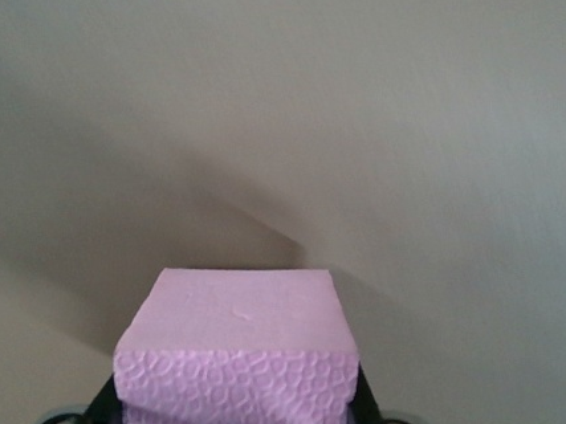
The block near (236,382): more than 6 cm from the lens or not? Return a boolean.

True

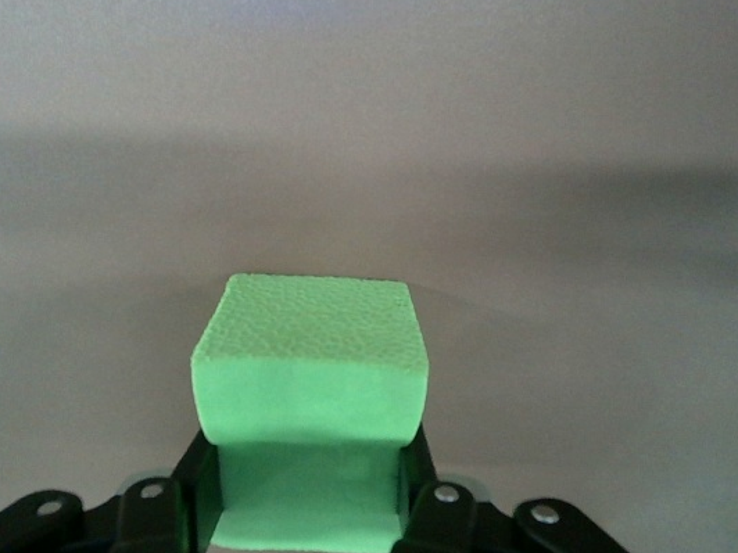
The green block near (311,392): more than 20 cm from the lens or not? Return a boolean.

False

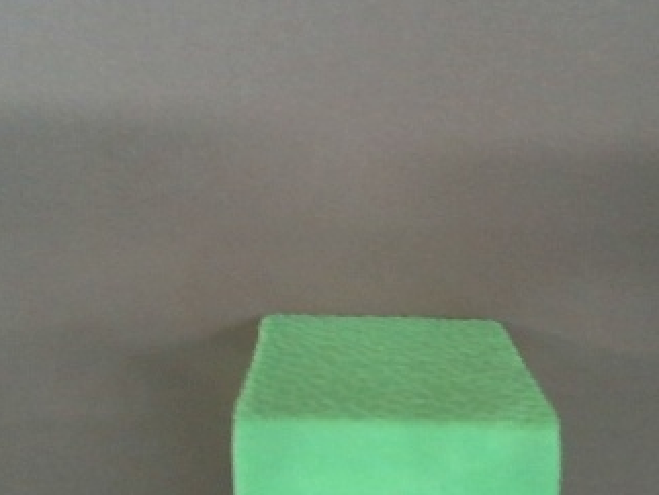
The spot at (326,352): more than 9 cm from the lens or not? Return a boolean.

True

